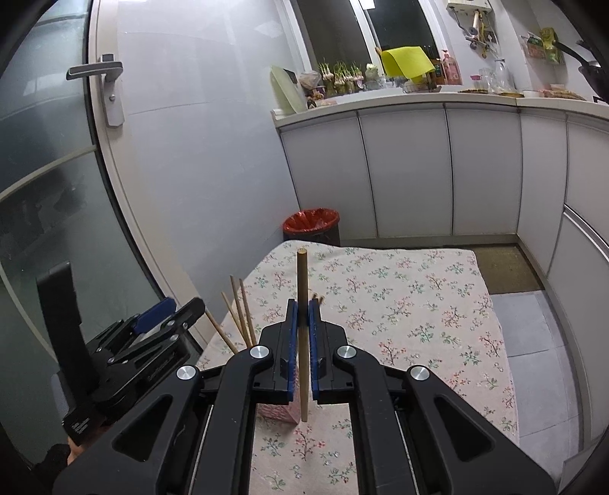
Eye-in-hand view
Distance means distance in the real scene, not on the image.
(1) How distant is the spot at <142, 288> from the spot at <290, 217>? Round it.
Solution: 81 centimeters
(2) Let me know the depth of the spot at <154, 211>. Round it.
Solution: 38 centimeters
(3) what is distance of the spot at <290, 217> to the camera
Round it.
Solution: 111 centimeters
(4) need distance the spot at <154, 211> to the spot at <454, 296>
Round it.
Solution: 63 centimeters
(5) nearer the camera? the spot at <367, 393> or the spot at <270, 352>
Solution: the spot at <367, 393>
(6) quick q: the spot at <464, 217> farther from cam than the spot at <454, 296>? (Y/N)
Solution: Y
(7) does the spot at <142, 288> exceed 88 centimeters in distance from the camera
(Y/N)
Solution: N
